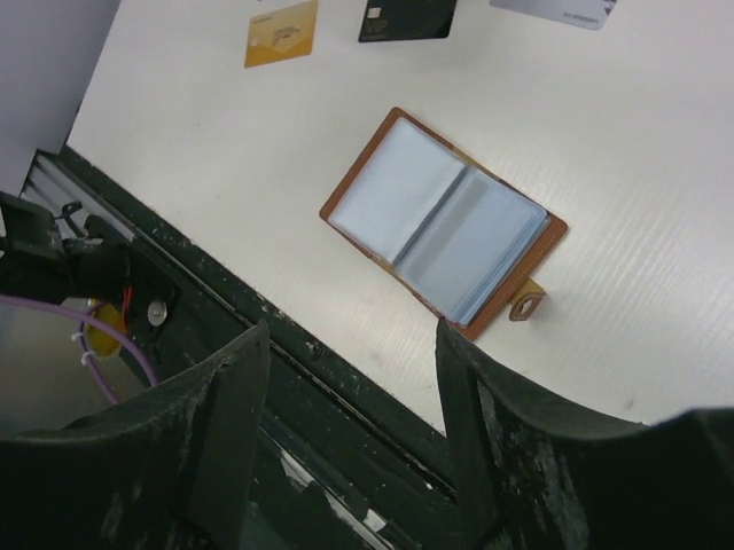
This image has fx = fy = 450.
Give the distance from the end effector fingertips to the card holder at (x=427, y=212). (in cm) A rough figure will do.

20 centimetres away.

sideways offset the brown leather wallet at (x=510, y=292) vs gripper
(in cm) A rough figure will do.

Something like 10 centimetres right.

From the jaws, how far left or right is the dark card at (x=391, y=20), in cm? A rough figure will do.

For the dark card at (x=391, y=20): 3 centimetres right.

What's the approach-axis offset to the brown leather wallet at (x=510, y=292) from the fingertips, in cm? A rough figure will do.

10 centimetres in the pointing direction.

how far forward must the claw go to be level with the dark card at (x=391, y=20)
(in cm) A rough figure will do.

The dark card at (x=391, y=20): 32 centimetres.

